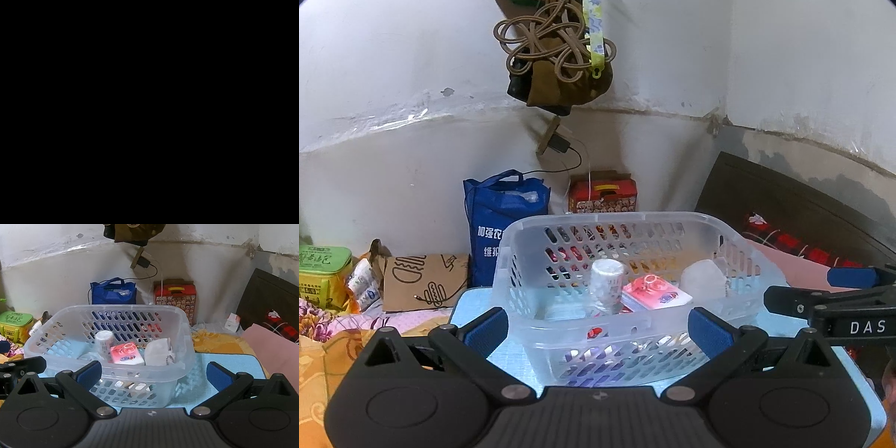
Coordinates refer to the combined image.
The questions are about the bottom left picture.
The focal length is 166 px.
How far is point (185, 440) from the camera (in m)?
0.042
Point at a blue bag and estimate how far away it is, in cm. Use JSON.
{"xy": [113, 292], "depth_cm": 82.1}
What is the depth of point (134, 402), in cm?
25.6
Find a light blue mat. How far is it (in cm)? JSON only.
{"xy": [237, 363], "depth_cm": 35.5}
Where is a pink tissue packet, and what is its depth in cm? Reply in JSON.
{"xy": [126, 355], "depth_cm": 30.5}
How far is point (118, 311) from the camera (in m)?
0.358
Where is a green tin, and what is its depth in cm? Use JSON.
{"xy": [15, 322], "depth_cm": 76.0}
